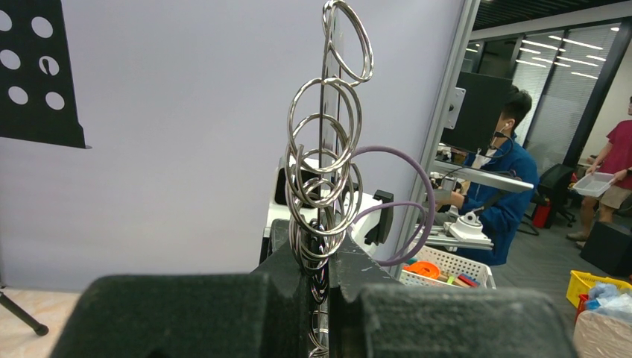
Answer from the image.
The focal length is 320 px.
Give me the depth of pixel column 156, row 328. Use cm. 3.0 cm
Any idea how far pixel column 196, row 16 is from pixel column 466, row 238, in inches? 49.2 in
